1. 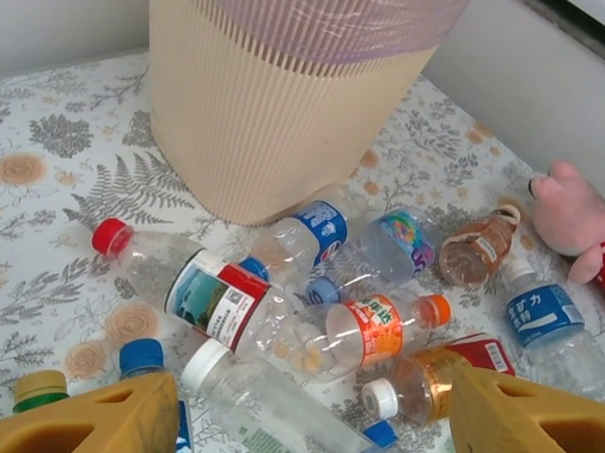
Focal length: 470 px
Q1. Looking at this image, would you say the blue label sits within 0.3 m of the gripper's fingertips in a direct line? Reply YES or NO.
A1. NO

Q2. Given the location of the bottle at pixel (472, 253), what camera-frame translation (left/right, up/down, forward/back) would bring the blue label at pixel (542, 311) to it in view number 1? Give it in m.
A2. 0.066 m to the left, 0.057 m up and 0.012 m forward

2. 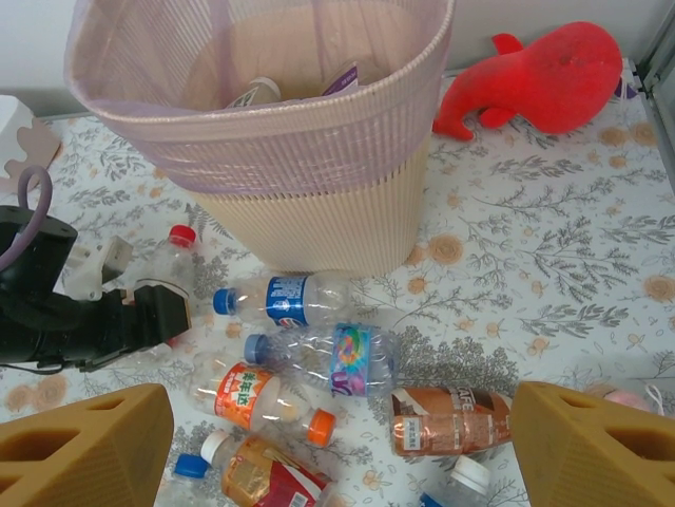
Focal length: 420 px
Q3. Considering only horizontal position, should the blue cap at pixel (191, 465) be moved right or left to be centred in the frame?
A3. right

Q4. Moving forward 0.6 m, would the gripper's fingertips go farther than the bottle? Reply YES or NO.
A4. YES

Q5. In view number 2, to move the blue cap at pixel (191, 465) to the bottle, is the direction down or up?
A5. up

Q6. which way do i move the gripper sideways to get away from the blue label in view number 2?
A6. right

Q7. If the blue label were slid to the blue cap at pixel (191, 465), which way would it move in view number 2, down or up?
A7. down

